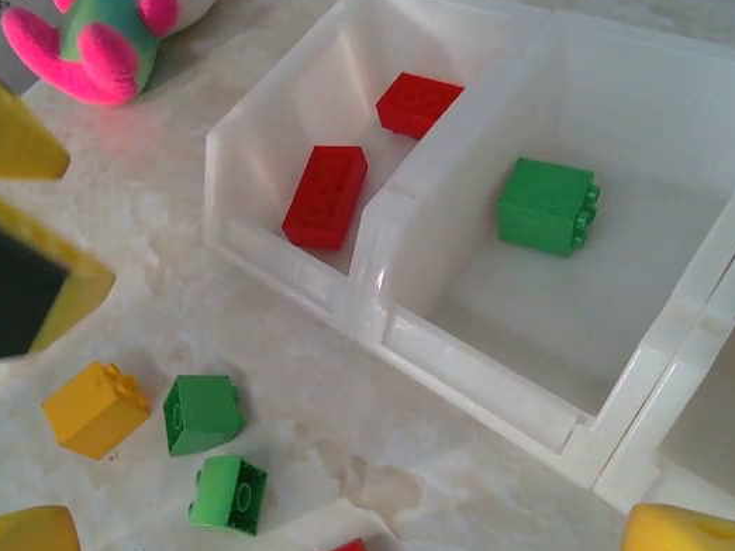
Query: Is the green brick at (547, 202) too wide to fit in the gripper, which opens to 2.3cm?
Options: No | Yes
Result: Yes
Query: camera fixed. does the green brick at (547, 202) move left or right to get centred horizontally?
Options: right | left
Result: left
